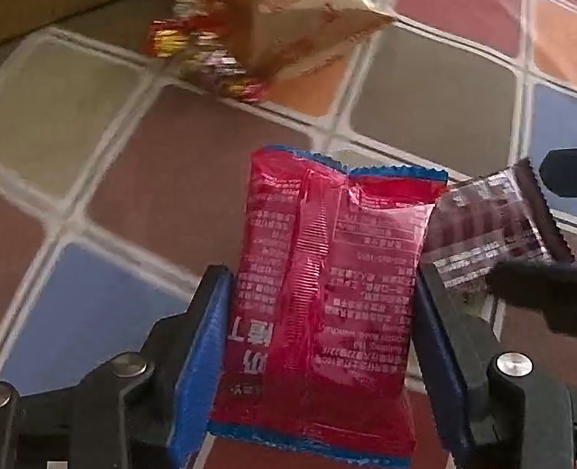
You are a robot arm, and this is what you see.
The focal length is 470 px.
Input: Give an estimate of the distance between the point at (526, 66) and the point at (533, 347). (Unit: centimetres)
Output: My estimate is 13.4 cm.
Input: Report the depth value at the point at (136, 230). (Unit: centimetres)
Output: I'd say 15.9 cm.
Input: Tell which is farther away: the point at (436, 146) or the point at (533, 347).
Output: The more distant is the point at (436, 146).
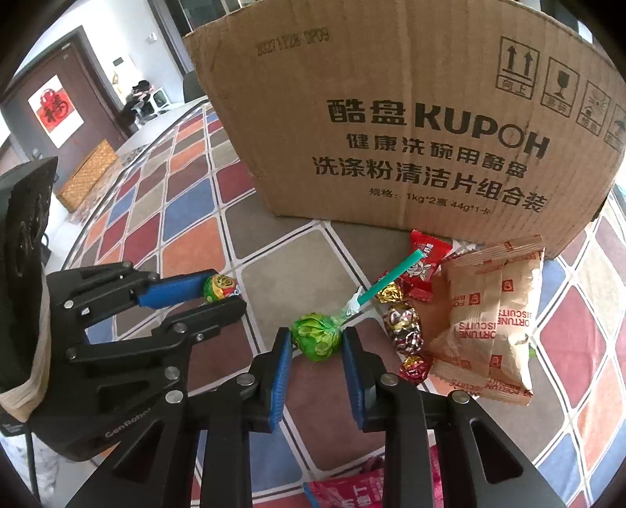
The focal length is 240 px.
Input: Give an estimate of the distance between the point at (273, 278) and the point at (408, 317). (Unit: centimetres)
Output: My estimate is 9.1 cm.
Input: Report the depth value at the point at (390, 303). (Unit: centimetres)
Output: I'd say 13.2 cm.
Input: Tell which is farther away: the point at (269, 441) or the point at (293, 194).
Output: The more distant is the point at (293, 194).
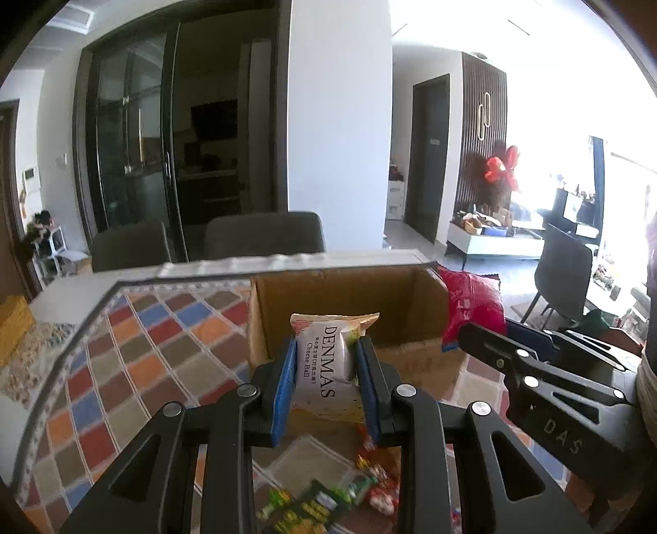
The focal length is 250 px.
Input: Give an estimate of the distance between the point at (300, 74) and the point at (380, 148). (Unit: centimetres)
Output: My estimate is 63.2 cm.
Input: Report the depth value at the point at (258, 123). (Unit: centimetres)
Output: I'd say 127.5 cm.
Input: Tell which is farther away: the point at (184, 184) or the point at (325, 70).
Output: The more distant is the point at (184, 184).
